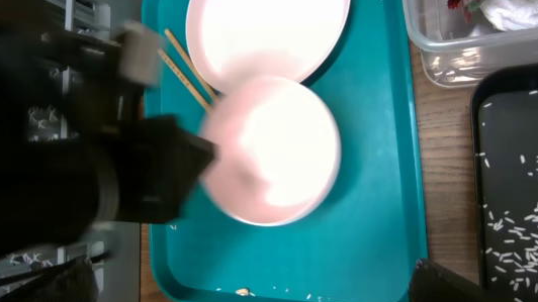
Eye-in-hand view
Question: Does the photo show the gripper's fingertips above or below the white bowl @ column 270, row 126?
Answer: Below

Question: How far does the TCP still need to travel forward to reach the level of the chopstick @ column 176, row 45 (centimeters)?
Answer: 35.6 centimeters

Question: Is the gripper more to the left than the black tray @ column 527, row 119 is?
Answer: Yes

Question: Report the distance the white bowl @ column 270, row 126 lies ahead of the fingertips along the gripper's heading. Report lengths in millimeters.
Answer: 225 millimeters

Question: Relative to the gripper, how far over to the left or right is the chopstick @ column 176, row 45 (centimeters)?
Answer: Left 9.5 centimeters

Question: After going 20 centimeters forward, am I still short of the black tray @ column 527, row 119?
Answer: No

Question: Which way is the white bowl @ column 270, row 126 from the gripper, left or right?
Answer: Right

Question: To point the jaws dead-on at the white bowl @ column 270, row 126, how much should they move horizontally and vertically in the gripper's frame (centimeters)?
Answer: Right 1.7 centimeters, down 3.4 centimeters

